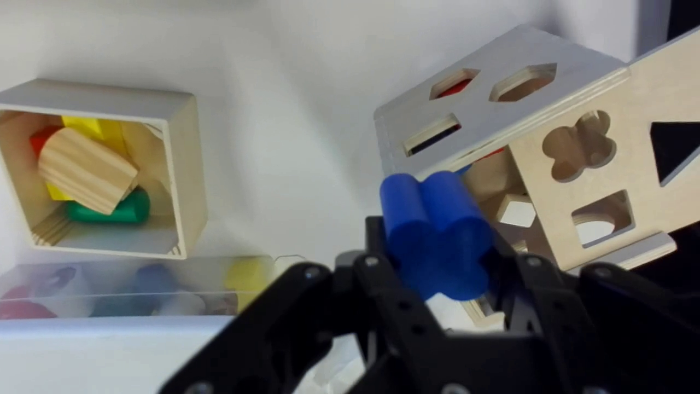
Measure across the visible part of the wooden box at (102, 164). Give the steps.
Physical size ≈ 14.5 cm
Edges: (96, 252), (108, 86)
Size in pixels = √((108 - 96)² + (252 - 86)²) = 166 px
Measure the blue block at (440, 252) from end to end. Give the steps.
Physical size ≈ 4.8 cm
Edges: (430, 175), (446, 295)
Size in pixels = √((446 - 430)² + (295 - 175)²) = 121 px
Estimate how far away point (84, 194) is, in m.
0.346
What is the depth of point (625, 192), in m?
0.251
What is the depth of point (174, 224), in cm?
39.3
